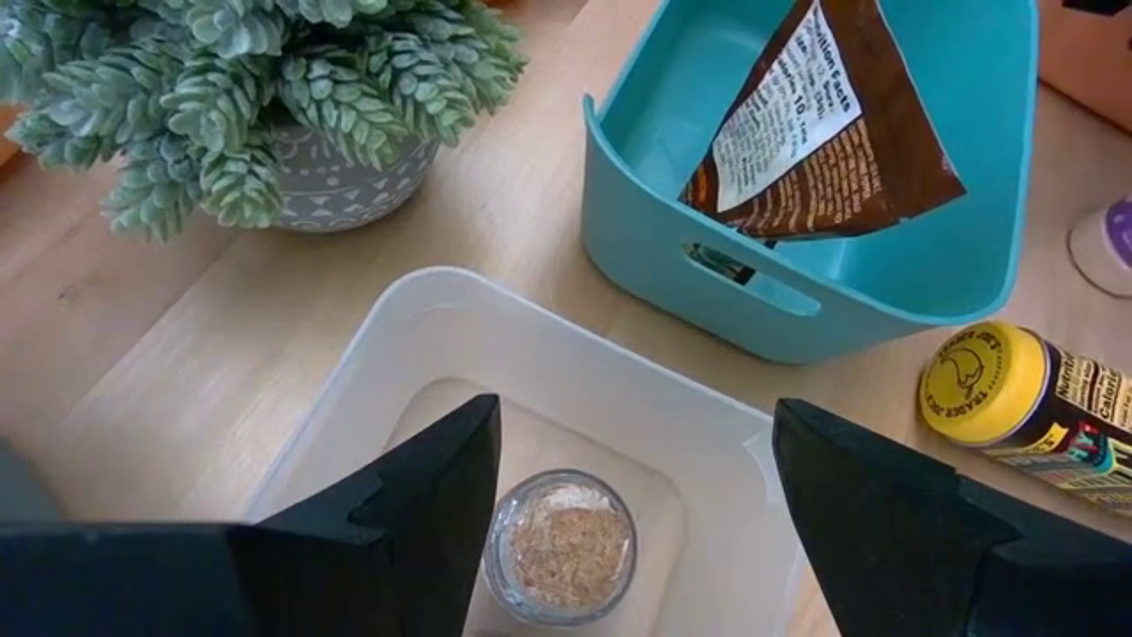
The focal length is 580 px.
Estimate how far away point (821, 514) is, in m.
0.088
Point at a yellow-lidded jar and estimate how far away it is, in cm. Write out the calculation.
Pixel: (1019, 399)
Opposite edges: (1017, 467), (1066, 353)
Size in pixels = √((1066 - 1017)² + (467 - 353)²) = 124 px
Physical size ≈ 4.7 cm
Depth = focal length × physical size / size in pixels = 580 × 4.7 / 124 = 22.0 cm
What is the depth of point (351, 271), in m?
0.222
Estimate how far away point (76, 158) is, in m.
0.143
